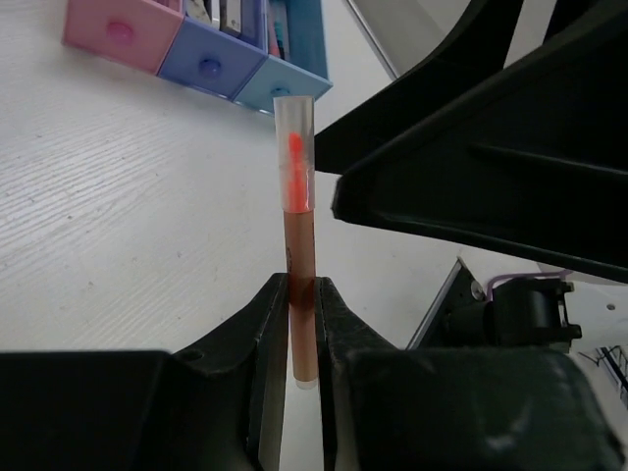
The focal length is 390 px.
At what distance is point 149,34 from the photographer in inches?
11.96

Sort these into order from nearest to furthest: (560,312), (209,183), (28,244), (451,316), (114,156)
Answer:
(28,244) < (114,156) < (209,183) < (560,312) < (451,316)

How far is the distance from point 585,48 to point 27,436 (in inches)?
4.44

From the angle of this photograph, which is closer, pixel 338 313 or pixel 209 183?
pixel 338 313

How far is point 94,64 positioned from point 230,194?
15.3 centimetres

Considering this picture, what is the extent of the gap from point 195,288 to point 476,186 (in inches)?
10.51

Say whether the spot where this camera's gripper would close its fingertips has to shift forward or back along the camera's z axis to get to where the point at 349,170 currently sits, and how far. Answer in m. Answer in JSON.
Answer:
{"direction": "back", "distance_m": 0.056}

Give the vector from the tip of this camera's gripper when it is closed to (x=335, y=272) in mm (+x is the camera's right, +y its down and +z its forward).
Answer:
(26, 17, 264)

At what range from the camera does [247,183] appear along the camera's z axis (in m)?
0.378

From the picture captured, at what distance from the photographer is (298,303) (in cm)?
15.2

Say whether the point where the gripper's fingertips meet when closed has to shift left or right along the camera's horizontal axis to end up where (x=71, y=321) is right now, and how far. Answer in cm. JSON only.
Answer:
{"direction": "left", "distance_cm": 16.1}

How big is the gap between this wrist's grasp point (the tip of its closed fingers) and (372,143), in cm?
6.4

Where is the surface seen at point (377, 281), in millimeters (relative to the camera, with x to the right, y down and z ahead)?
(71, 47, 449)

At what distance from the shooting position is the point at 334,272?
0.413 m

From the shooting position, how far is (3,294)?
241mm

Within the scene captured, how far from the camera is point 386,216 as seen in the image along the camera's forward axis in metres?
0.097

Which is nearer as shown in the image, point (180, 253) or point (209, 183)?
point (180, 253)

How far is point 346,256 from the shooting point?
1.413 feet

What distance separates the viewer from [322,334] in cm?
8.7

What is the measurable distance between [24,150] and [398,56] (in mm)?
569

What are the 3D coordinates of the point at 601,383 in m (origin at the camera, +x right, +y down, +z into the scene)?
(0.570, 0.284, 0.759)

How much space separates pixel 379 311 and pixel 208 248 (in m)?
0.208

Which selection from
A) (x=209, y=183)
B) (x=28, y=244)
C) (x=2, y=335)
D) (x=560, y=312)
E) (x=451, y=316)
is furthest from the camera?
(x=451, y=316)

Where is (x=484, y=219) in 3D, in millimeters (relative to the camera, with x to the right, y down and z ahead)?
(43, -6, 99)

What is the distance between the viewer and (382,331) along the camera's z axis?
0.431m

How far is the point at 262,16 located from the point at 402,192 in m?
0.327
